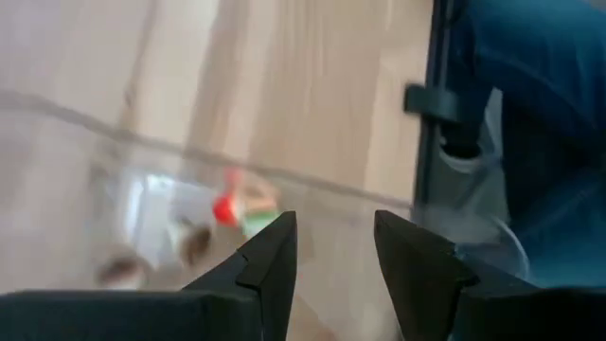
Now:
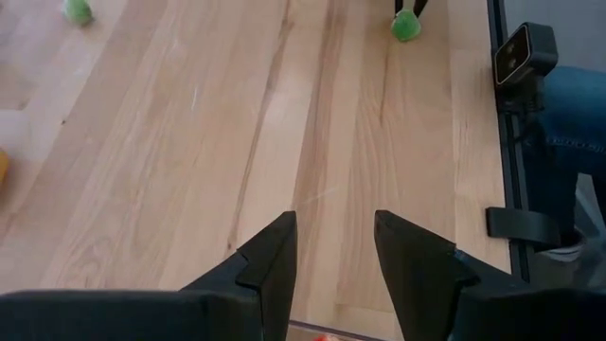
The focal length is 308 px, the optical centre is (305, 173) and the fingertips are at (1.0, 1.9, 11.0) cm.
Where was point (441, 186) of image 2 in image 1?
[368, 56]
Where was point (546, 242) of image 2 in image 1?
[456, 122]
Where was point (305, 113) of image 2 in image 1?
out of view
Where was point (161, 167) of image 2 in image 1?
out of view
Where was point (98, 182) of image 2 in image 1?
out of view
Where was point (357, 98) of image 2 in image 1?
out of view
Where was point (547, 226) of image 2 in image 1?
[460, 107]
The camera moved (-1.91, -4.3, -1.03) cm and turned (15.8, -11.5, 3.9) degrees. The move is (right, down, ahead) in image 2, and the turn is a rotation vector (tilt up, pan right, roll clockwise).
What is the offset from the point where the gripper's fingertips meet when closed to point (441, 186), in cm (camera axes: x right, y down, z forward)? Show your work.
Match in image 1: (368, 56)
Lens distortion: small
Corrected for the turn = (368, 56) rotated by (-15.8, 11.5, -3.9) degrees = (424, 136)
Shift in y = 136 − 186 = -50 px
Pixels from centre = 136 − 173 = -37 px
Depth = (focal length × move down − pixels from centre × move ahead) ÷ shift = (308 × (-4.3) − (-37) × (-1.03)) ÷ (-50) = (-1324.4 − 38.11) ÷ (-50) = -1362.51 ÷ (-50) = 27.3 cm
Right of the camera = (x − centre x) × depth ÷ focal length = (441 − 305) × 27.3 ÷ 308 = 12.1 cm
Down from the camera = (y − centre y) × depth ÷ focal length = (186 − 173) × 27.3 ÷ 308 = 1.2 cm
From the fingertips = (right, down, depth) − fingertips = (12.1, 1.2, 27.3) − (1.0, 1.9, 11.0) = (11.1, -0.7, 16.3) cm
Between the fingers? no
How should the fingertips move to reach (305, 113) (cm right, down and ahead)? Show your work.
Match in image 1: out of view, so can't triangulate
Estimated depth ≈ 30.4 cm
Right of the camera = (x − centre x) × depth ÷ focal length = (305 − 305) × 30.4 ÷ 308 = 0.0 cm
Down from the camera = (y − centre y) × depth ÷ focal length = (113 − 173) × 30.4 ÷ 308 = -5.9 cm
From the fingertips = (right, down, depth) − fingertips = (0.0, -5.9, 30.4) − (1.0, 1.9, 11.0) = (-1.0, -7.8, 19.4) cm
Between the fingers? no
